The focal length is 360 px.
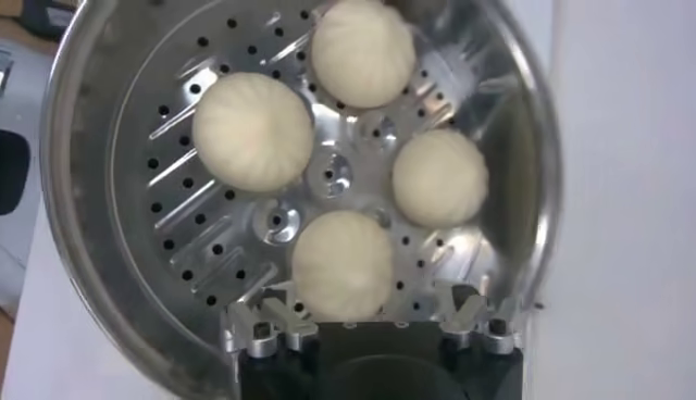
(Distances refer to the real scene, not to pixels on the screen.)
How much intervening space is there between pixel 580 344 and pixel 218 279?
0.492m

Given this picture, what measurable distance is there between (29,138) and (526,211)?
3.041ft

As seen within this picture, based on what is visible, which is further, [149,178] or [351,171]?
[351,171]

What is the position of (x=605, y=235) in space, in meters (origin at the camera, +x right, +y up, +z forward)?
(0.347, -0.039, 0.485)

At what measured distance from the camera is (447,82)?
28.6cm

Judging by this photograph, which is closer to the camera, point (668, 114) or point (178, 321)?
point (178, 321)

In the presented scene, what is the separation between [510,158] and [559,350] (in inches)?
14.03

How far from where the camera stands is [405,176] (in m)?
0.253

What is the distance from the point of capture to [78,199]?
16.9 centimetres

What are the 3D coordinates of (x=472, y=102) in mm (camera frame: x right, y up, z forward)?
(96, 82, 282)

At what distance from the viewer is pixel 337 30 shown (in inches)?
9.31

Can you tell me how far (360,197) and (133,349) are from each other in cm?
16.7

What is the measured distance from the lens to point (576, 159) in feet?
1.713

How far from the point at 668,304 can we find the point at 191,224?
24.98 inches

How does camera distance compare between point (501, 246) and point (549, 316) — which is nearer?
point (501, 246)

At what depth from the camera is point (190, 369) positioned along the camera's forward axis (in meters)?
0.206

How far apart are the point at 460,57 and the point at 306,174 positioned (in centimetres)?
14.9

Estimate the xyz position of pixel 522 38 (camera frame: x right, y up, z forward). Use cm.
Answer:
(11.7, 11.4, 24.1)

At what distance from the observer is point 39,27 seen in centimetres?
91.6

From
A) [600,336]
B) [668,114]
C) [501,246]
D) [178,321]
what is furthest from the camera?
[600,336]

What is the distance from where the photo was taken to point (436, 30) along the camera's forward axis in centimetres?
27.3

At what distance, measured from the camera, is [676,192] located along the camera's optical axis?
1.489 ft

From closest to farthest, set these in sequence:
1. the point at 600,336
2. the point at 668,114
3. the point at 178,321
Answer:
the point at 178,321 → the point at 668,114 → the point at 600,336
